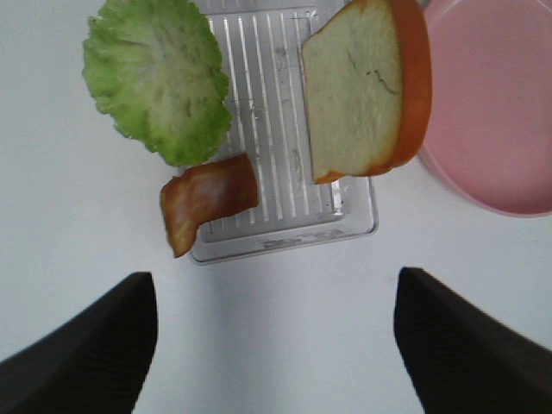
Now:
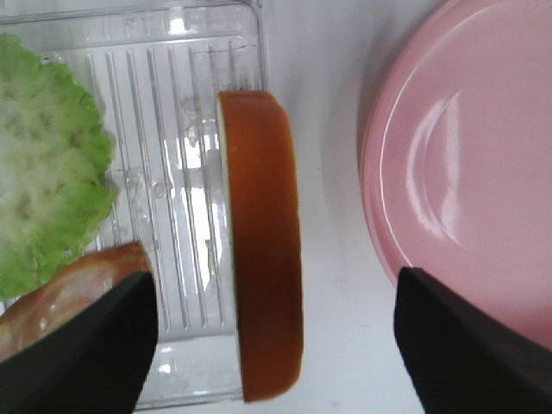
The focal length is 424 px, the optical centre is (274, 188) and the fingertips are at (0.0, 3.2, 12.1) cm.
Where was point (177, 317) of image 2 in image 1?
[273, 211]
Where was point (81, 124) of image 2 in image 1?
[213, 62]
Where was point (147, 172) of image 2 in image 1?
[251, 103]
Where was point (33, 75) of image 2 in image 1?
[192, 20]
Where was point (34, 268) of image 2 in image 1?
[194, 152]
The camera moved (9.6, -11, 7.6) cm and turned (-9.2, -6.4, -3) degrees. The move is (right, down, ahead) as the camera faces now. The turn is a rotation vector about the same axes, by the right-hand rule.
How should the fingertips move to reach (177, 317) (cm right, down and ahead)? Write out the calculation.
Same point in image 1: (273, 211)
Lens distortion: small
Without the rotation = (273, 211) rotated by (9.2, 6.4, 3) degrees = (321, 144)
Parallax in y = 144 - 317 = -173 px
Pixels from centre = 144 - 188 = -44 px
Depth = (focal length × move down - pixels from centre × move ahead) / parallax = (424 × (-11) - (-44) × 7.6) / (-173) = (-4664 - (-334.4)) / (-173) = -4329.6 / (-173) = 25.0 cm
Right of the camera = (x - centre x) × depth / focal length = (177 - 274) × 25.0 / 424 = -5.7 cm
Down from the camera = (y - centre y) × depth / focal length = (317 - 188) × 25.0 / 424 = 7.6 cm
From the fingertips = (right, down, depth) - fingertips = (-5.7, 7.6, 25.0) - (0.0, 3.2, 12.1) = (-5.7, 4.4, 12.9) cm
If I closed now, would that point be between the fingertips? no
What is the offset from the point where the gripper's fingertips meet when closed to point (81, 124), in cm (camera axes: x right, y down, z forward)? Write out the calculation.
Same point in image 1: (213, 62)
Lens distortion: small
Without the rotation = (213, 62) rotated by (9.2, 6.4, 3) degrees = (267, -17)
Parallax in x = 267 - 81 = 186 px
Pixels from centre = 267 - 274 = -7 px
Depth = (focal length × move right - pixels from centre × move ahead) / parallax = (424 × 9.6 - (-7) × 7.6) / 186 = (4070.4 - (-53.2)) / 186 = 4123.6 / 186 = 22.2 cm
Right of the camera = (x - centre x) × depth / focal length = (81 - 274) × 22.2 / 424 = -10.1 cm
Down from the camera = (y - centre y) × depth / focal length = (124 - 188) × 22.2 / 424 = -3.4 cm
From the fingertips = (right, down, depth) - fingertips = (-10.1, -3.4, 22.2) - (0.0, 3.2, 12.1) = (-10.1, -6.6, 10.1) cm
If I closed now, would that point be between the fingertips? no
